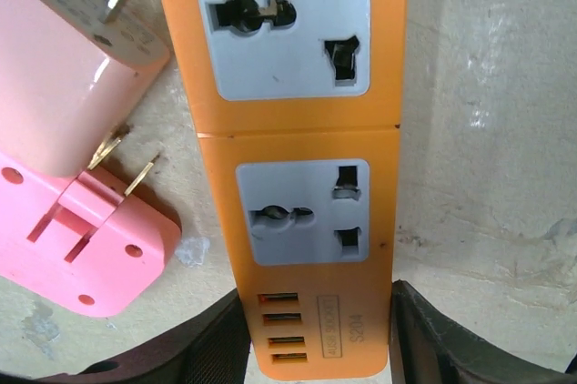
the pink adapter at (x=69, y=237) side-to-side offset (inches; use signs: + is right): -3.3
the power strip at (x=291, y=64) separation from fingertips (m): 0.088
